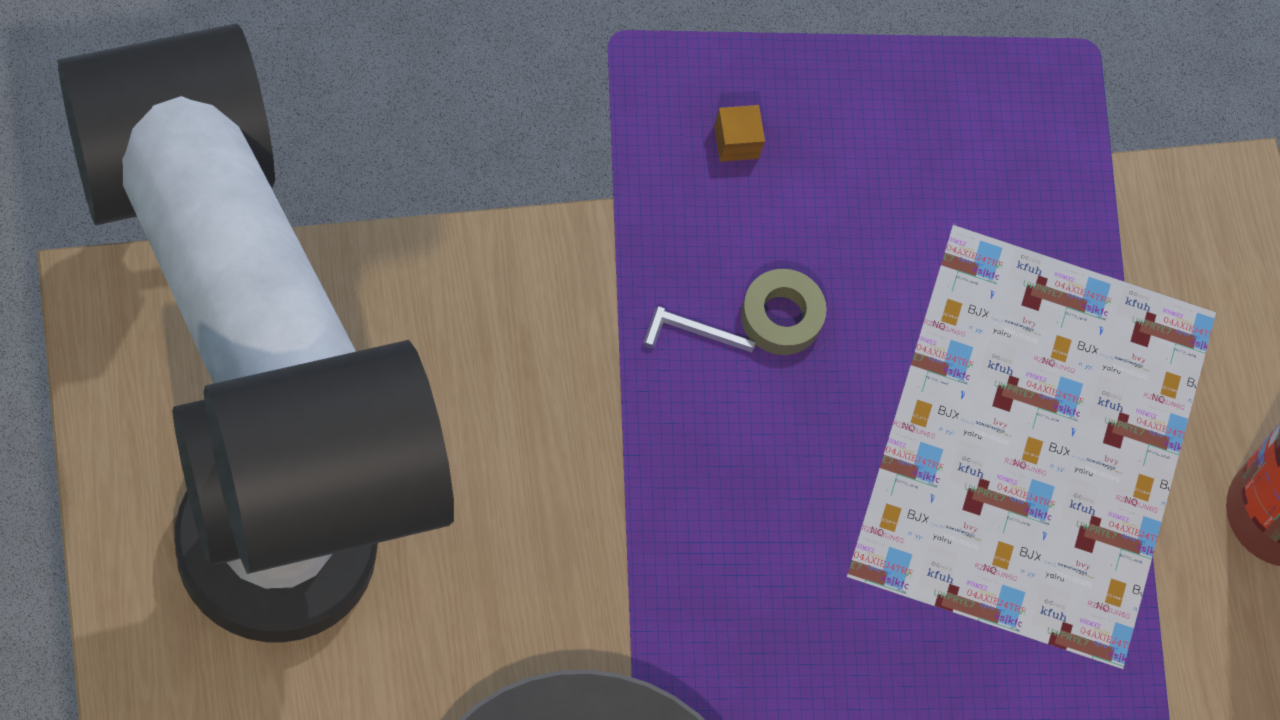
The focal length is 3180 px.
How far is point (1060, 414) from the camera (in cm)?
236.5
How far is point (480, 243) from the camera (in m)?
2.365
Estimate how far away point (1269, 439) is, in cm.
226.5
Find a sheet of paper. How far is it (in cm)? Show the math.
Location: (1034, 447)
Opposite edges: (899, 405), (1169, 486)
Span in the image = sqrt((1169 - 899)^2 + (486 - 405)^2) = 282 px
Physical span: about 20.9 cm
Depth = focal length * physical span / span in the image = 3180 * 20.9 / 282 = 235.7 cm
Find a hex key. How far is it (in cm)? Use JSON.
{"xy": [692, 327], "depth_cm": 235.0}
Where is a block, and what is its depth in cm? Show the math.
Location: (739, 133)
Opposite edges: (737, 107), (741, 159)
Span in the image = sqrt((741 - 737)^2 + (159 - 107)^2) = 52 px
Physical span: about 3.9 cm
Depth = focal length * physical span / span in the image = 3180 * 3.9 / 52 = 238.5 cm
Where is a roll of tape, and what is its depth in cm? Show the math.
Location: (790, 290)
Opposite edges: (764, 349), (801, 274)
Span in the image = sqrt((801 - 764)^2 + (349 - 274)^2) = 84 px
Physical span: about 6.5 cm
Depth = focal length * physical span / span in the image = 3180 * 6.5 / 84 = 246.1 cm
